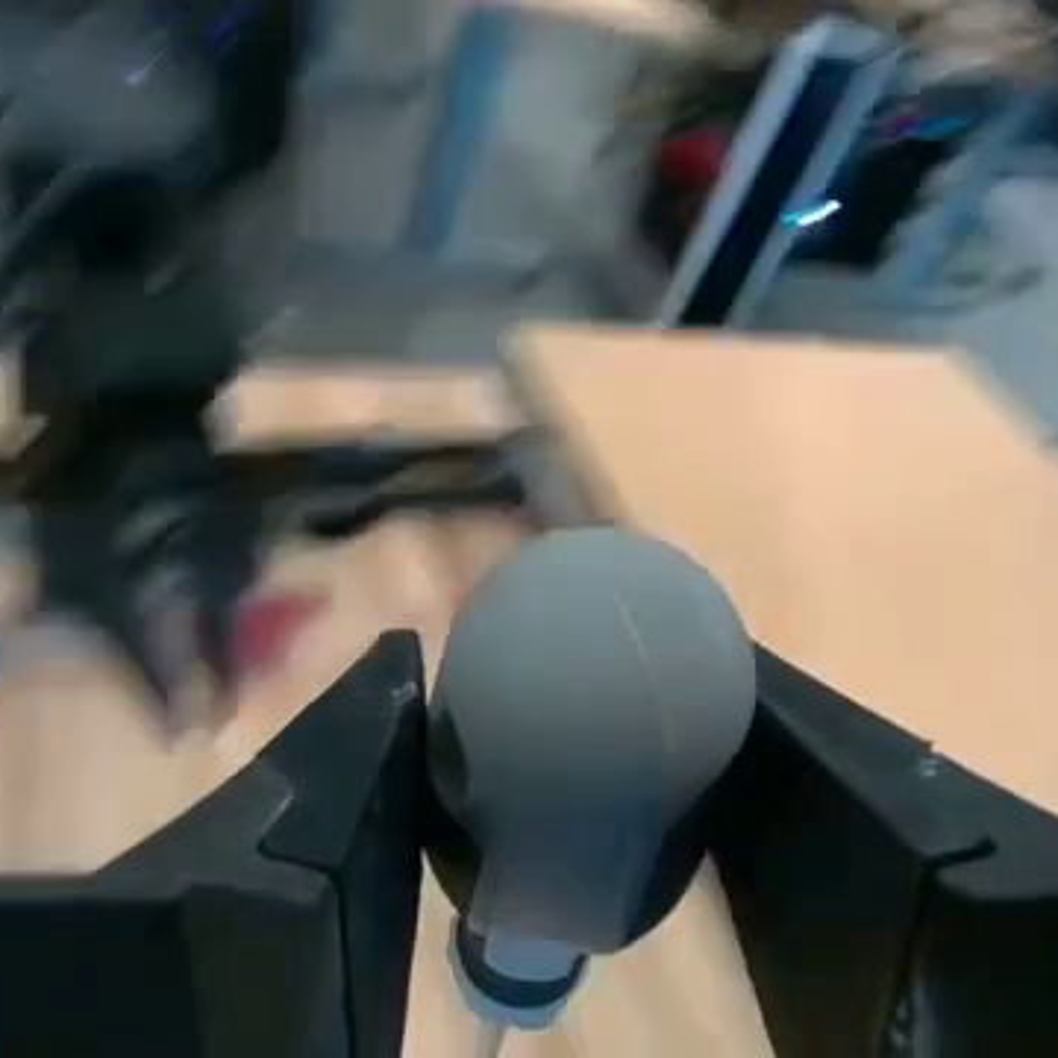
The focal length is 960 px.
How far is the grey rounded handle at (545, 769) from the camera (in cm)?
8.5
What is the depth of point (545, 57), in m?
3.825
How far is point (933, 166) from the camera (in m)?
3.036
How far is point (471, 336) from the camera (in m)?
2.291
